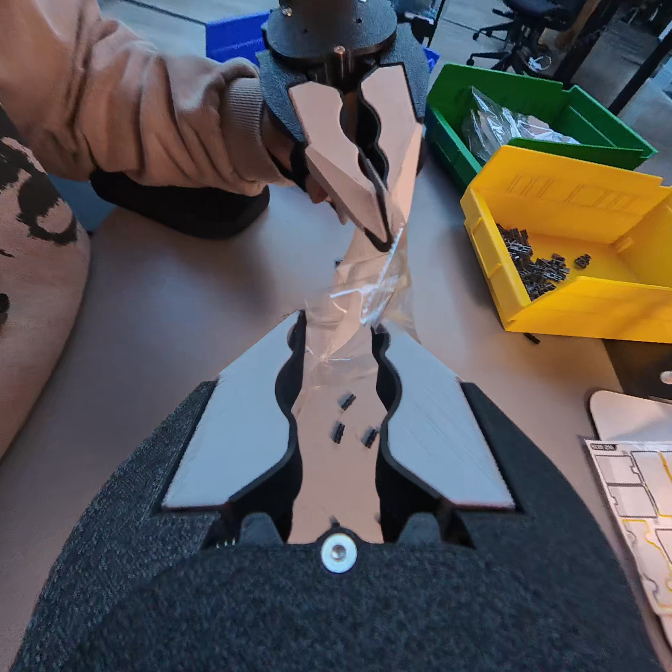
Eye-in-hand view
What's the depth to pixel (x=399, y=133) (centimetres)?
16.1 cm
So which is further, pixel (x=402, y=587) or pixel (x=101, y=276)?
Pixel (x=101, y=276)
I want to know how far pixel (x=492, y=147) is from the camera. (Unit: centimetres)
50.9 cm
